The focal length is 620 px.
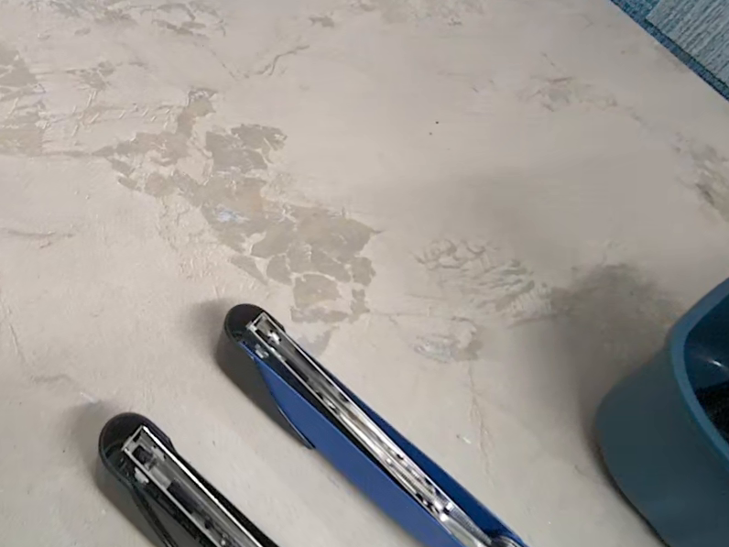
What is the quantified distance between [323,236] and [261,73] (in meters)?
0.144

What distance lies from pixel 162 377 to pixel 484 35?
46.4 centimetres

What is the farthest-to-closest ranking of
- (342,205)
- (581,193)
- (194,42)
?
1. (581,193)
2. (194,42)
3. (342,205)

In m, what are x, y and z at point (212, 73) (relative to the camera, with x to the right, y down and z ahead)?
(-0.106, -0.135, 0.431)

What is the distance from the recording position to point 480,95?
1.820 ft

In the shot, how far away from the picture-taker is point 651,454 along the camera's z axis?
35.2 centimetres

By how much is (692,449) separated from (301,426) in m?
0.165

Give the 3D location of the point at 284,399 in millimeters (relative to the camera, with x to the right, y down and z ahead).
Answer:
(-37, 54, 288)

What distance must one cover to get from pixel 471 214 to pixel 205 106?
18.8 centimetres

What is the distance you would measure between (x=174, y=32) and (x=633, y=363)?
354 millimetres

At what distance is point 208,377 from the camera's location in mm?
296

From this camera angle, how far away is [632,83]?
2.189 ft

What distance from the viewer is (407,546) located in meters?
0.301

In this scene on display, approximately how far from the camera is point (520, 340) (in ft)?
1.344

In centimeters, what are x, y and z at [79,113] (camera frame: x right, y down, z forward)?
(-17.4, -9.5, 35.3)

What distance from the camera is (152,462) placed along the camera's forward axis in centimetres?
23.2

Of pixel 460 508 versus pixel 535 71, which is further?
pixel 535 71

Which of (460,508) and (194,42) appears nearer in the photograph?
(460,508)

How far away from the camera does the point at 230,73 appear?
0.439m

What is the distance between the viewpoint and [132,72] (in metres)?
0.395

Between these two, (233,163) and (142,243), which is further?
(233,163)

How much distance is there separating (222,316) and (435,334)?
4.90 inches

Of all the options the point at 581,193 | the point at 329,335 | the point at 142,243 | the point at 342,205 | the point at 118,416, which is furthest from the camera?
the point at 581,193
